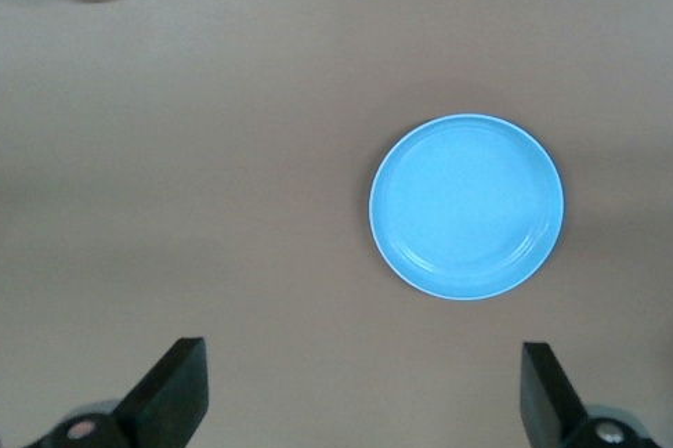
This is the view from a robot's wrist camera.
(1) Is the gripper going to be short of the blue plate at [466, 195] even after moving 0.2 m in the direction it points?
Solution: yes
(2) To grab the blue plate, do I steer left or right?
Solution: right
